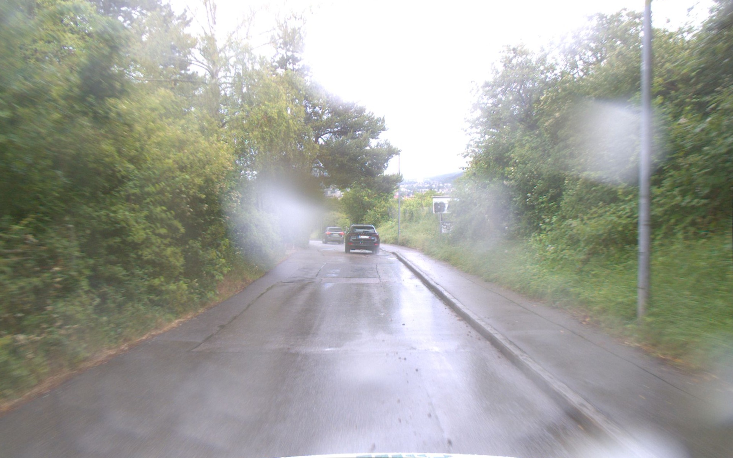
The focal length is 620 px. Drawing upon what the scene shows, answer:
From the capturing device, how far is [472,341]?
8170 mm

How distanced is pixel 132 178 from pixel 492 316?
5470mm

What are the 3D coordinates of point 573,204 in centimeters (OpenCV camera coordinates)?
(429, -43, 1315)

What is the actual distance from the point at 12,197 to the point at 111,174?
153cm

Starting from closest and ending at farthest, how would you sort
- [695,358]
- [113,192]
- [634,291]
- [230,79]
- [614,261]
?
[695,358], [634,291], [113,192], [614,261], [230,79]

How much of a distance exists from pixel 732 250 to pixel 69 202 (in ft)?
26.6

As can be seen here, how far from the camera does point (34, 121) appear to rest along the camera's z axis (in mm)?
5840

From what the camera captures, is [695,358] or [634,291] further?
[634,291]

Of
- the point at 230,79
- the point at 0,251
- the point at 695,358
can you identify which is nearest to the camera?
the point at 0,251

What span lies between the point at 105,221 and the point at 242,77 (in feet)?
28.3

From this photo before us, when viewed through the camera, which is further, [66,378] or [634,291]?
[634,291]

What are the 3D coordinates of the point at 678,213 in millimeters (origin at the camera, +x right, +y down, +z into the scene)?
(4683, -170, 9441)

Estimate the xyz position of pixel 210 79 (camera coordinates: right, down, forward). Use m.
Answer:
(-5.00, -4.29, 19.04)

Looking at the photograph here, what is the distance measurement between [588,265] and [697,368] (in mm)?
4370

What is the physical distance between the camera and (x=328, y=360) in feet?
23.3

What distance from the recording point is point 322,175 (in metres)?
38.8

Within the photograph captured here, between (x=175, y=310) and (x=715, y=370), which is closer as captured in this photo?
(x=715, y=370)

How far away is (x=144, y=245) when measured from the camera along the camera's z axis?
30.3 ft

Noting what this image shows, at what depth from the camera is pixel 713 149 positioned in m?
8.52

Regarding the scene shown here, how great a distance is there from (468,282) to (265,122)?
6.22m

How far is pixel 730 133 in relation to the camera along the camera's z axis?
8.36m

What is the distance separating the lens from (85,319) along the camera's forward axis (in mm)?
6823

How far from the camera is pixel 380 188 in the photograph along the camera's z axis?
1540 inches
